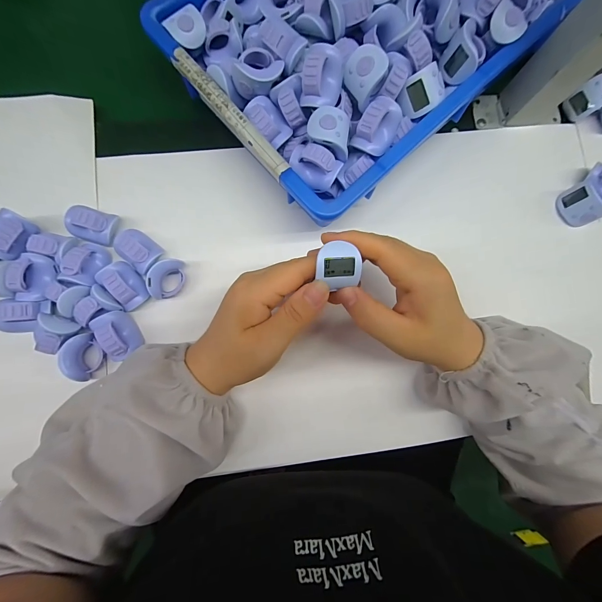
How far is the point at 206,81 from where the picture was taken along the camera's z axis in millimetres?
246

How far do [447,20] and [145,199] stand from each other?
12.39 inches

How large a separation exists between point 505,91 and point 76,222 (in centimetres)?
44.6

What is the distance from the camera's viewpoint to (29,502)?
7.74 inches

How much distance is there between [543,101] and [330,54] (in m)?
0.23

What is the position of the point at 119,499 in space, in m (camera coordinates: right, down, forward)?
(-0.120, 0.131, 0.200)

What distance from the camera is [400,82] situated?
0.793 ft

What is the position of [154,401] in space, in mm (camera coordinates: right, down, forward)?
(-96, 66, 198)

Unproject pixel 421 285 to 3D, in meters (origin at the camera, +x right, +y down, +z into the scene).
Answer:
(0.077, -0.010, 0.192)

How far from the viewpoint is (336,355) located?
291mm

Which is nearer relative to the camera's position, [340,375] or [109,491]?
[109,491]

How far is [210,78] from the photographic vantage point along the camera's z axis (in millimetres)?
250

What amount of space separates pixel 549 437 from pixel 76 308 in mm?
384

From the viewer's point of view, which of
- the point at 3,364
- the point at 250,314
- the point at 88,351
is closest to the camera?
the point at 250,314

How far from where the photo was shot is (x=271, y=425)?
10.89 inches

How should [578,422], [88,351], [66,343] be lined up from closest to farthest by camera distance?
1. [578,422]
2. [66,343]
3. [88,351]

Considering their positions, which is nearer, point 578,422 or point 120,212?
point 578,422

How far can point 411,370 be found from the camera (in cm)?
28.5

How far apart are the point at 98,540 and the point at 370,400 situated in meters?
0.23

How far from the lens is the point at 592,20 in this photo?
0.774 feet

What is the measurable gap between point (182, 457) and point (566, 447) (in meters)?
0.28

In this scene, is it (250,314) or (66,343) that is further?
(66,343)

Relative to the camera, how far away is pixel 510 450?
0.24 metres
